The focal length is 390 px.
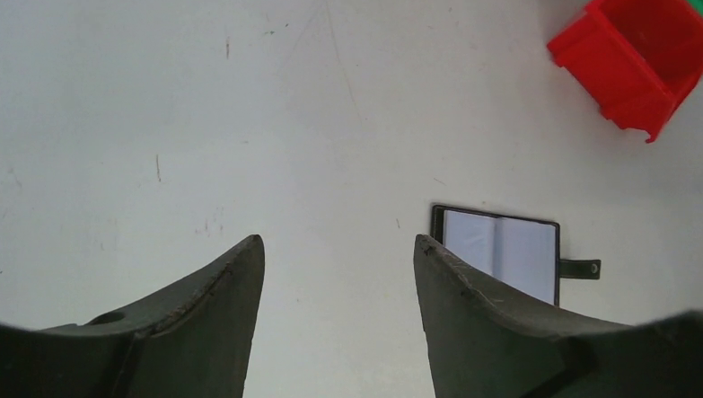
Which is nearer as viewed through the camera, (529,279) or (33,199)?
(33,199)

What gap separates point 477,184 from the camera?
43.6 cm

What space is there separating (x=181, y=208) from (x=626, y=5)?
574 millimetres

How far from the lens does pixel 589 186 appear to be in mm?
473

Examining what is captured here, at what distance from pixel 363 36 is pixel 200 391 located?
418 millimetres

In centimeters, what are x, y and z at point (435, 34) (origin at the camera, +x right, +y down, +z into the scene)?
(9.9, -19.4, 45.5)

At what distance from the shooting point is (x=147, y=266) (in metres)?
0.342

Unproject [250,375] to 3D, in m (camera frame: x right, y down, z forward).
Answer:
(-0.092, 0.162, 0.349)

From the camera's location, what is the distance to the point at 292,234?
0.378 m

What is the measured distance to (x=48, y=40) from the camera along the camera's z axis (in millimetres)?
353

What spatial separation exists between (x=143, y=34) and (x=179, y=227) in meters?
0.197

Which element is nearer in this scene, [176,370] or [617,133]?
[176,370]

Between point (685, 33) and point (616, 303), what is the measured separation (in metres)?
0.329

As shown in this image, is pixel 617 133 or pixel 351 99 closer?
pixel 351 99

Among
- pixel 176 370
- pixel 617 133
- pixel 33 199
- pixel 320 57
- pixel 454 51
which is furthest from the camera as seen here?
pixel 617 133

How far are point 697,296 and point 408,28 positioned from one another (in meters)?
0.485

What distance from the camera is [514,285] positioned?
0.414 m

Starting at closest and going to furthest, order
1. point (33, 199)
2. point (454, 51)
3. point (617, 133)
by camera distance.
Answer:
point (33, 199) → point (454, 51) → point (617, 133)

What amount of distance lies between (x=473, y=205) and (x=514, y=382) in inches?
15.07

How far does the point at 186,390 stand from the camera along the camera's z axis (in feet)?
0.244

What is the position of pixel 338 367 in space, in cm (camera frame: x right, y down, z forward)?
(-1.3, 16.1, 36.9)

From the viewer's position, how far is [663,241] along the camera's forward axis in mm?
487

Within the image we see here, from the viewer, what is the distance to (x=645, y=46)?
0.501m
